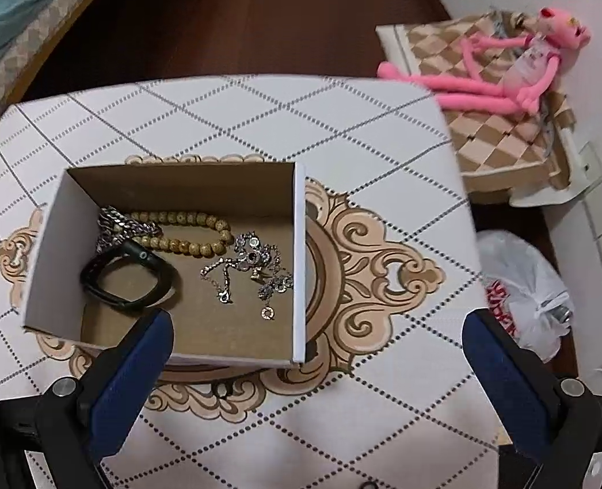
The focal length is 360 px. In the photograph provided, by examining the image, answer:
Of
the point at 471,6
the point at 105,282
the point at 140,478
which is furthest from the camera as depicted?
the point at 471,6

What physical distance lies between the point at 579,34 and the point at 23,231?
36.16 inches

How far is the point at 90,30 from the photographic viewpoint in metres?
1.12

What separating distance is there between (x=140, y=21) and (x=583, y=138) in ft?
5.06

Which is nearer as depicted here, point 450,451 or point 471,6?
point 450,451

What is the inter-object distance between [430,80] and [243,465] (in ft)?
2.34

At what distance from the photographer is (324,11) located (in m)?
1.14

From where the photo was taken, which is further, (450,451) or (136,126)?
(136,126)

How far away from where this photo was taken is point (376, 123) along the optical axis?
32.0 centimetres

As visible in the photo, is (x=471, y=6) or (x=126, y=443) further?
(x=471, y=6)

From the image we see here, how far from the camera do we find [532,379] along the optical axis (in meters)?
0.07

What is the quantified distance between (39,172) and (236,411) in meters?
0.31

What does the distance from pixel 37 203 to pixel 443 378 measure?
15.65 inches

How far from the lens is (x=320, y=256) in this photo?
26.8cm

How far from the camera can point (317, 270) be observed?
26.4cm

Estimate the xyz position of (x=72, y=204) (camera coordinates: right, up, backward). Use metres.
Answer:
(-0.174, 0.026, -0.228)

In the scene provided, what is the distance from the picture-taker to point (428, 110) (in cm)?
32.8

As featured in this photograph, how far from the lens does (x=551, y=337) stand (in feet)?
1.73

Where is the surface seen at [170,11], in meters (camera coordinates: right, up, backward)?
(-0.550, 0.932, -1.150)

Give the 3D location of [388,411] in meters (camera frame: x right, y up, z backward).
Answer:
(0.059, -0.118, -0.223)

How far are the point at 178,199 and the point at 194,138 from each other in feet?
0.28

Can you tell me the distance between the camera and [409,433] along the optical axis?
0.708ft

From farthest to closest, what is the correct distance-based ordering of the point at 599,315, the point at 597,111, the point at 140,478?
the point at 599,315, the point at 597,111, the point at 140,478
